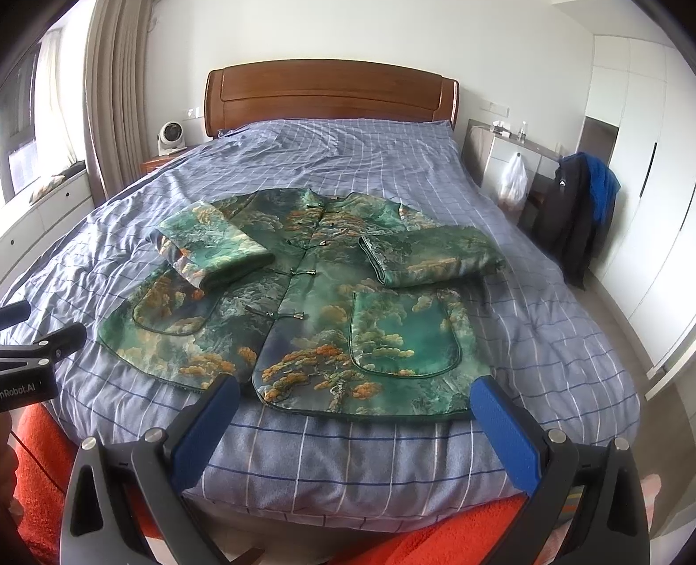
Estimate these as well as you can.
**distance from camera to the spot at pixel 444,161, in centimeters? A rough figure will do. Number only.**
132

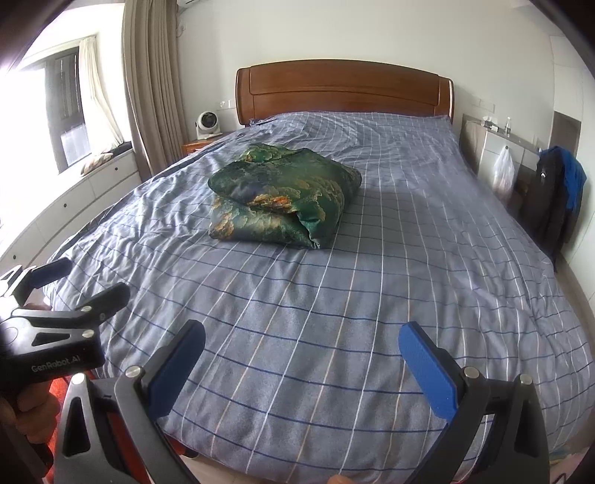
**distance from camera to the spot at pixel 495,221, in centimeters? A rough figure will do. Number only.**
49

